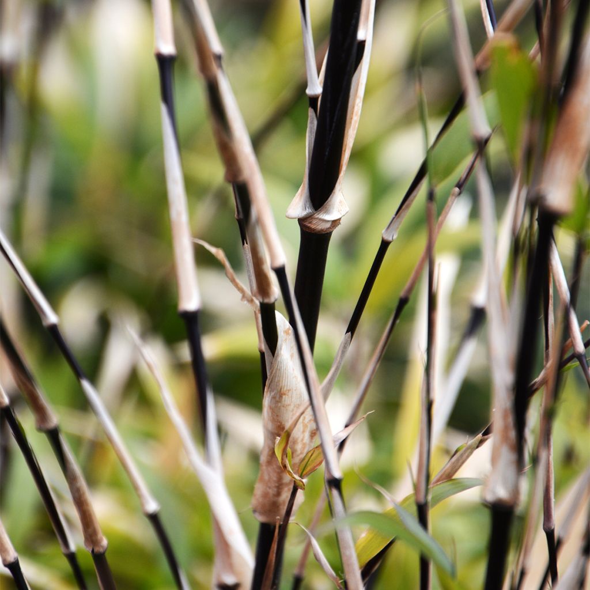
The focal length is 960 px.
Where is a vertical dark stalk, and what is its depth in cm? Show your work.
Position in the image: (185, 310)
Opposite edges: (165, 53), (205, 440)
Size in pixels = sqrt((205 - 165)^2 + (440 - 53)^2) = 389 px
Real size ≈ 19.7 cm
Depth = focal length * real size / size in pixels = 960 * 19.7 / 389 = 48.6 cm
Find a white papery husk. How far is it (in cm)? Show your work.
Position in the image: (278, 422)
Opposite edges: (273, 522), (284, 317)
Size in pixels = sqrt((284 - 273)^2 + (522 - 317)^2) = 205 px
Real size ≈ 10.5 cm
Depth = focal length * real size / size in pixels = 960 * 10.5 / 205 = 49.2 cm
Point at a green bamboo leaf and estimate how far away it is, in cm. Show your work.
Position in the image: (409, 505)
Opposite edges: (357, 549), (478, 479)
Size in pixels = sqrt((478 - 357)^2 + (549 - 479)^2) = 140 px
Real size ≈ 7.1 cm
Depth = focal length * real size / size in pixels = 960 * 7.1 / 140 = 48.7 cm
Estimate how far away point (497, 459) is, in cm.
39.8
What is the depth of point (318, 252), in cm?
48.6
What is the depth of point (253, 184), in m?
0.415
